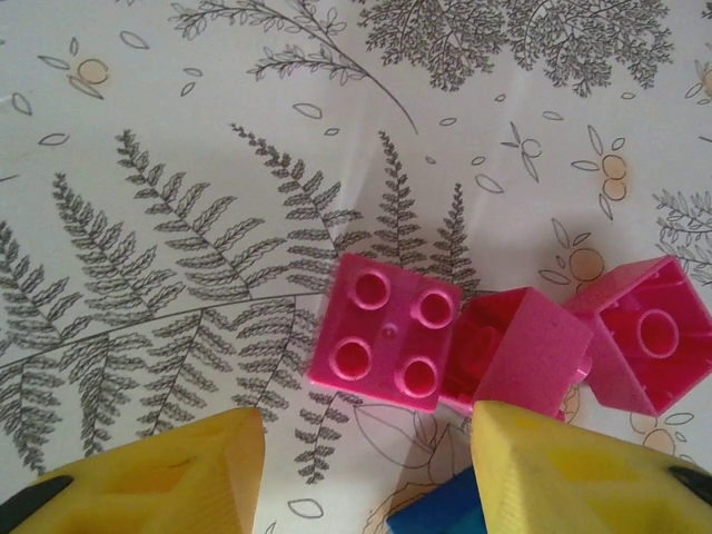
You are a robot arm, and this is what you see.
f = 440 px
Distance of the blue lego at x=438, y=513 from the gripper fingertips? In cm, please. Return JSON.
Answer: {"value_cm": 3.7}
